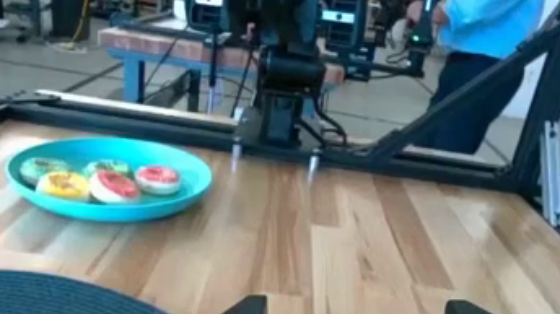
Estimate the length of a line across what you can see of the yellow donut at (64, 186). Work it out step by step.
Real span ≈ 4.8 cm
Opposite edges: (39, 181), (89, 188)
Span in pixels = √((89 - 39)² + (188 - 181)²) = 50 px
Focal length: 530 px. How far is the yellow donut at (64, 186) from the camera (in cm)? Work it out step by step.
Depth = focal length · real span / span in pixels = 530 · 4.8 / 50 = 50.9 cm
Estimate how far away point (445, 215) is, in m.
0.670
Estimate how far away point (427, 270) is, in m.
0.524
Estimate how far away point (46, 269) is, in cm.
41.2
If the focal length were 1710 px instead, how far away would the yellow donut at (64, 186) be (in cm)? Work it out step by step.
Depth = focal length · real span / span in pixels = 1710 · 4.8 / 50 = 164.2 cm
